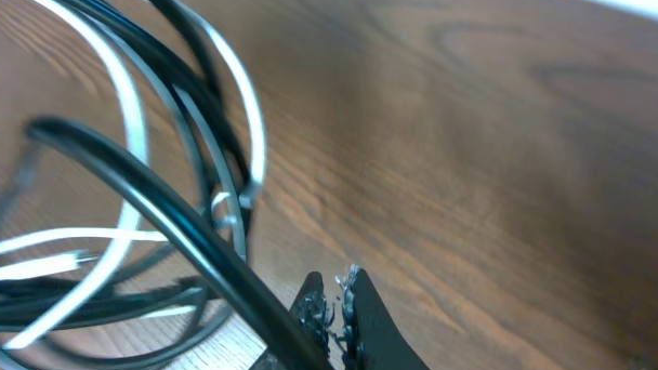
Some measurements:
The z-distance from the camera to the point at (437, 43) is 35.8 cm.
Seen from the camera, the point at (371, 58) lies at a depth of 36.4 cm.
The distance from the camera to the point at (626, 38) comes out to 32.9 cm.
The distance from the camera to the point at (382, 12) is 38.2 cm.
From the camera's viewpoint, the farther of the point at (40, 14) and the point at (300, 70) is the point at (40, 14).
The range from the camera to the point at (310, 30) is 38.8 cm.
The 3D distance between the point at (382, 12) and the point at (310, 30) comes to 8.2 cm.
